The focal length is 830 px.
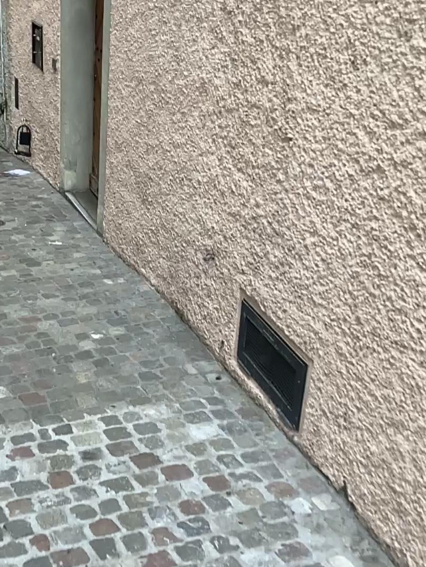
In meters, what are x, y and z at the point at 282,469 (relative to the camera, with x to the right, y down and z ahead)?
(0.24, 0.65, 2.96)

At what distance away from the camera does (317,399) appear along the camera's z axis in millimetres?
2938

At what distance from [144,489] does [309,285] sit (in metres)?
0.90

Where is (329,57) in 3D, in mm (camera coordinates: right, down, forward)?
(369, -722, 2692)

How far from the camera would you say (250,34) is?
3211mm

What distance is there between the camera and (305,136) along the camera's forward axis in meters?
2.88

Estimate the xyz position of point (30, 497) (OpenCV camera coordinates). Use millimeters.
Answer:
(-595, 699, 2690)

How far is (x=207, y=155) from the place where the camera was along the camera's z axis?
12.3 feet

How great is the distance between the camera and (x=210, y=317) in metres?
3.79

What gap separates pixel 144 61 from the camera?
173 inches

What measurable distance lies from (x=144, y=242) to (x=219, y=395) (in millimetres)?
1444

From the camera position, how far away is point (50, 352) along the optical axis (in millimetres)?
3764

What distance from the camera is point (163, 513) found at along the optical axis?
266cm

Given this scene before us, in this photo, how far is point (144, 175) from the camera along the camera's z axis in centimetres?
457
